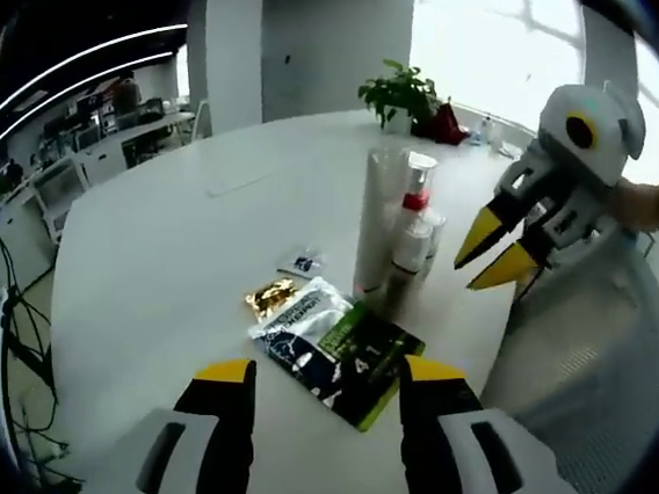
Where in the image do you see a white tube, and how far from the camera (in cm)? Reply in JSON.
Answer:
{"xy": [377, 219], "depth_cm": 20.6}

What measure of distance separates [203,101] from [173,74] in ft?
13.394

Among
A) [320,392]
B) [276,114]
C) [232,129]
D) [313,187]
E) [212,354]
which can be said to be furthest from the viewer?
[276,114]

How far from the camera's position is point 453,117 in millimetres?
940

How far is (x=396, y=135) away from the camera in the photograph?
978 millimetres

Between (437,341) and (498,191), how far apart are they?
0.178m

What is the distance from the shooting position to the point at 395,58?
6.347 feet

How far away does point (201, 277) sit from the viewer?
0.312 meters

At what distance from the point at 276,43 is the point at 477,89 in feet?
8.740

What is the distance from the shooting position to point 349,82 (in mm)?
2387

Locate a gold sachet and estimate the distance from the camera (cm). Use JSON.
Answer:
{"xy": [273, 297], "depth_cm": 29.2}

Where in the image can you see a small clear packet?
[303,261]

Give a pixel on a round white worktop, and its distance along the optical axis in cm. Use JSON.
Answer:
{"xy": [161, 260], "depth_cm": 33.3}

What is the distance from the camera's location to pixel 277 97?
3.028 meters

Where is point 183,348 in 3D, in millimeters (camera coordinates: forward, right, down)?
(226, -165, 115)

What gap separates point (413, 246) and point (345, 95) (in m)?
2.928

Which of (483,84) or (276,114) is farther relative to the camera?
(276,114)

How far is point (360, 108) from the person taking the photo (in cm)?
251.5

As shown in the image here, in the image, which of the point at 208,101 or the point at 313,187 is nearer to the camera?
the point at 313,187

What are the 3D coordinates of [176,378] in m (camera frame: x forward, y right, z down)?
(0.197, -0.163, 0.140)

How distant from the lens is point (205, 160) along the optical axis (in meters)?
0.686
